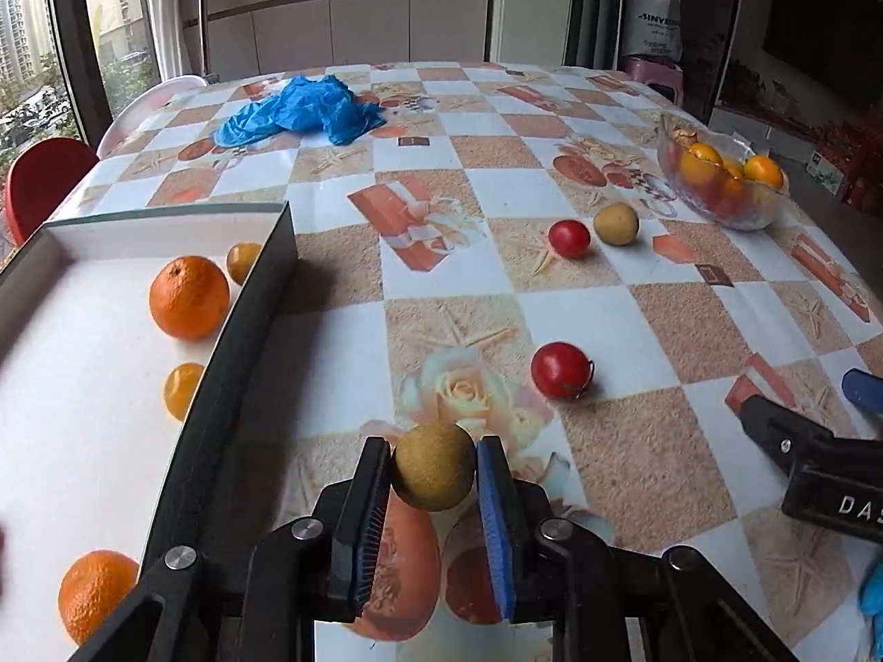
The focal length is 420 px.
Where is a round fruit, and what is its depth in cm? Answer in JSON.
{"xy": [433, 465], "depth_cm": 10.5}
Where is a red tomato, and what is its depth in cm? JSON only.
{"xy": [559, 369], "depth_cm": 15.2}
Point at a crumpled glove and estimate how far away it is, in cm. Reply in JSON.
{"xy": [299, 108], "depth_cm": 32.0}
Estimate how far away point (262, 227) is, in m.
0.202
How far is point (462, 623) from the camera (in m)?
0.109
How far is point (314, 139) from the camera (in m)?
0.326
